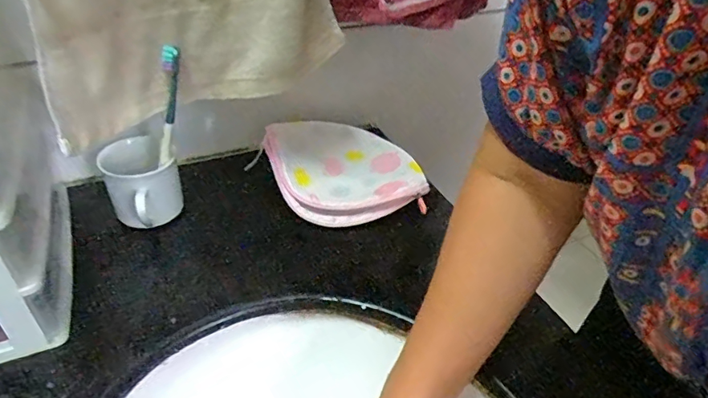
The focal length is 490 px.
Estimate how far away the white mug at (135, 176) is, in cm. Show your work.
Edge pixels: (126, 138), (160, 226)
True size ≈ 10.3 cm
Size in the image = √((160 - 126)² + (226 - 138)²) = 94 px
Depth = focal length × true size / size in the image = 490 × 10.3 / 94 = 53.7 cm
